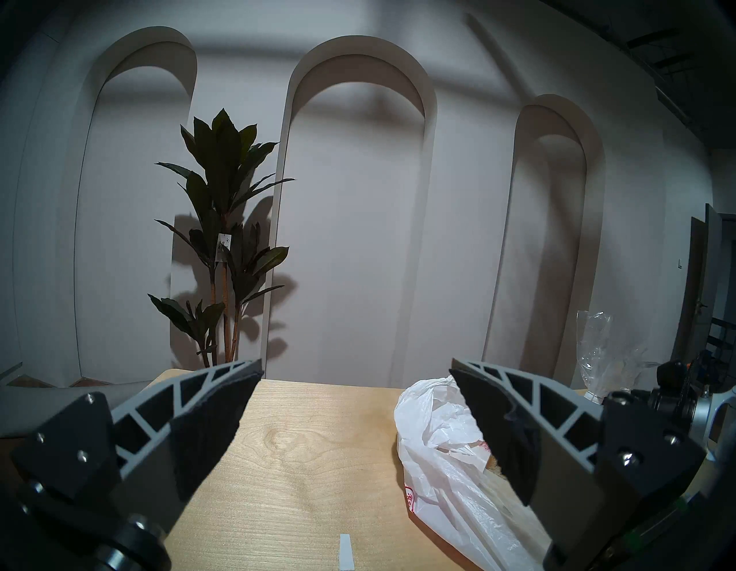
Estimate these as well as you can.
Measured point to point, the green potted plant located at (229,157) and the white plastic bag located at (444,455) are 121 centimeters apart.
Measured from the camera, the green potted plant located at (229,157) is 107 centimeters away.
